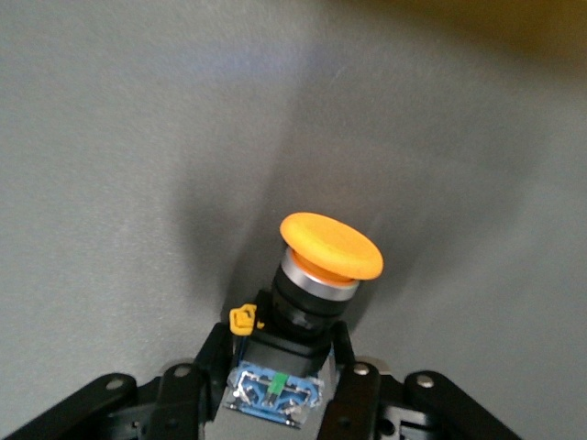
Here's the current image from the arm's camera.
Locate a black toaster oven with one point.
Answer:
Not in this picture
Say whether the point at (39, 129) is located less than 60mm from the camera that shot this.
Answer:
No
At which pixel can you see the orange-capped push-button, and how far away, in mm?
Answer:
(316, 270), 124mm
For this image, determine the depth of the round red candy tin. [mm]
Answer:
Not in view
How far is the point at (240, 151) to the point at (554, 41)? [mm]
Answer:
125mm
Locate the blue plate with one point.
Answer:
Not visible
